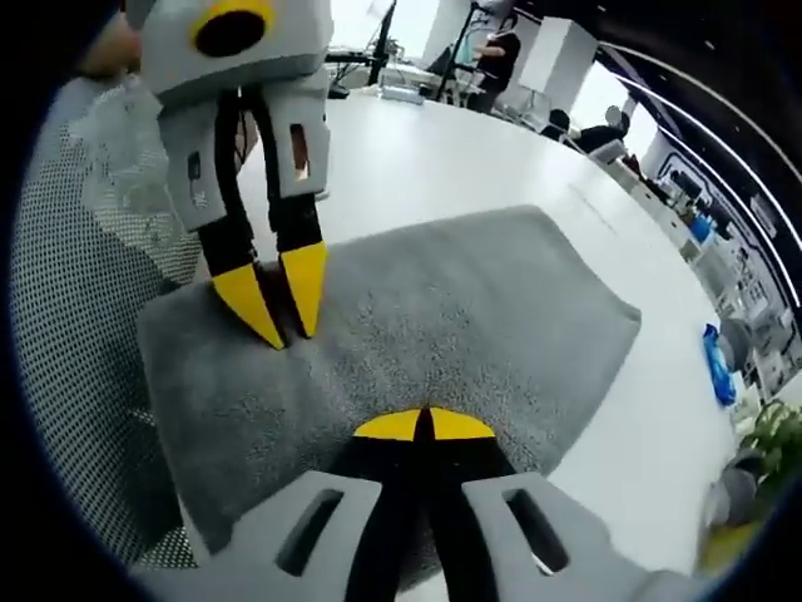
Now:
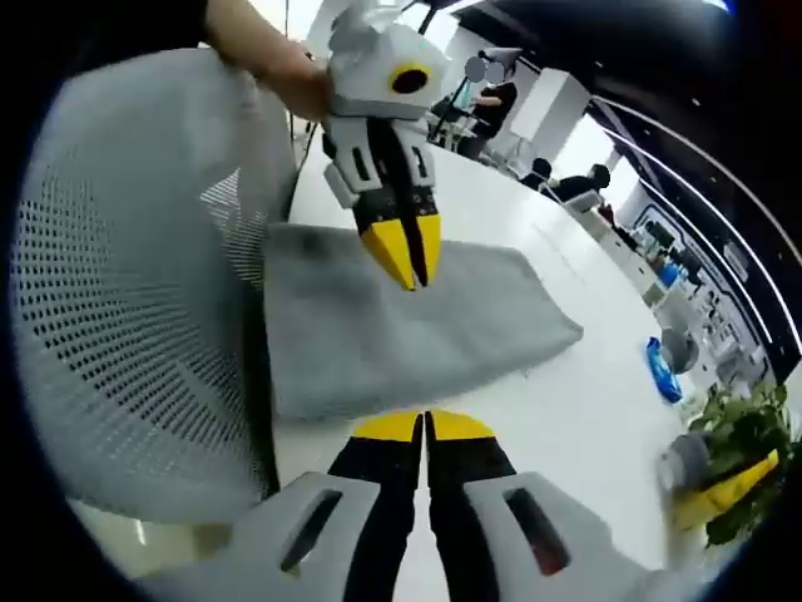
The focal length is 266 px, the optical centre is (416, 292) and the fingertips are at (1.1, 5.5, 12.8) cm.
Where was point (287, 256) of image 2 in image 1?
[171, 326]
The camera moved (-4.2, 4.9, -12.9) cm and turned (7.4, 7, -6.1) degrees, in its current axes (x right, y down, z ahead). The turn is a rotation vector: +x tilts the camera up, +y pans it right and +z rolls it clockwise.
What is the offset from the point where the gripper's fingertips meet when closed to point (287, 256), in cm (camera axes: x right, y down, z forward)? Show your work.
Same point in image 1: (171, 326)
Lens distortion: too large to triangulate
Depth ≈ 20.7 cm
Right of the camera ≈ -11.0 cm
Down from the camera ≈ -3.1 cm
From the fingertips = (right, down, depth) - fingertips = (-11.0, -3.1, 20.7) - (1.1, 5.5, 12.8) = (-12.1, -8.6, 7.9) cm
If I closed now, would that point be between the fingertips? no
